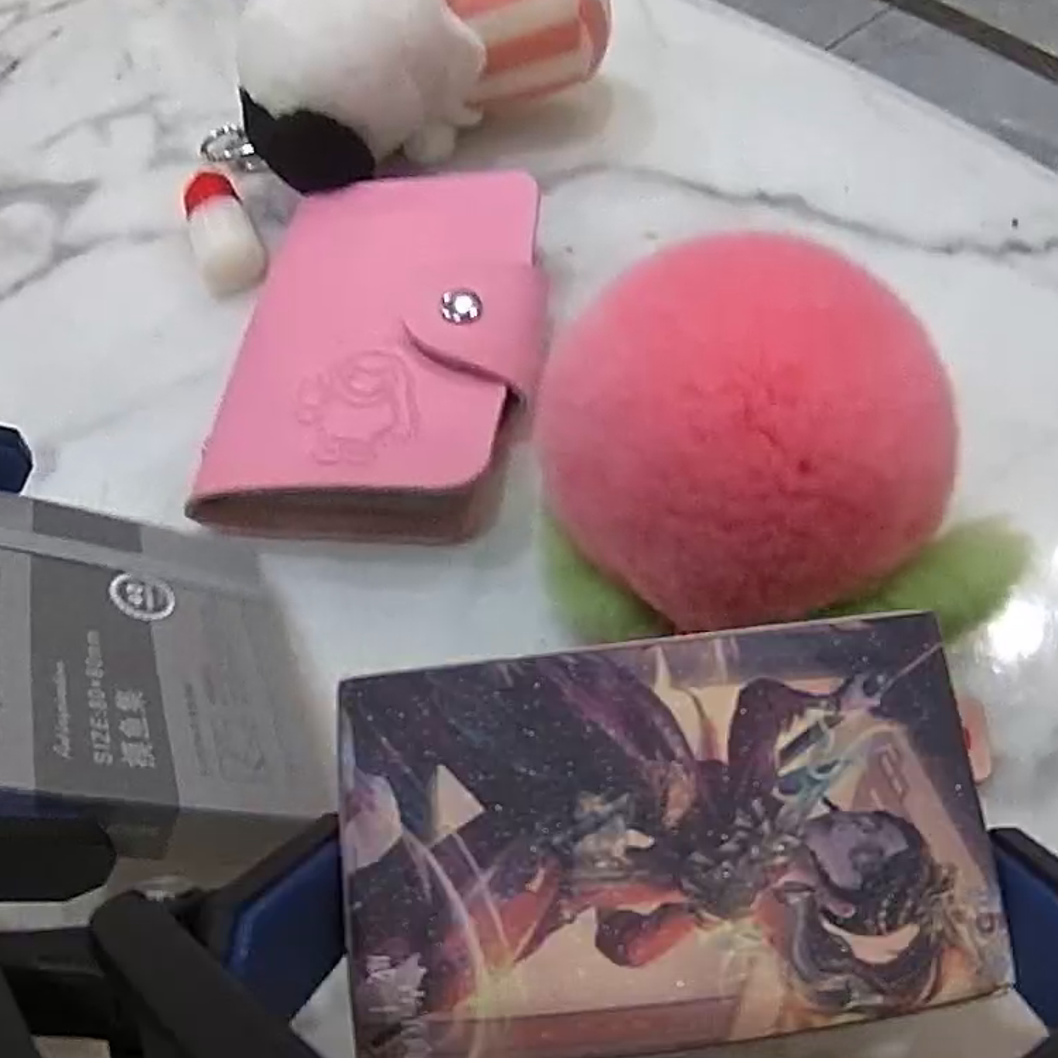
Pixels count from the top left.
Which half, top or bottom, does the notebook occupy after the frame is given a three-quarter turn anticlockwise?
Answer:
Top
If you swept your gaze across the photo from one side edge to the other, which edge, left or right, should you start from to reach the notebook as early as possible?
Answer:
Left
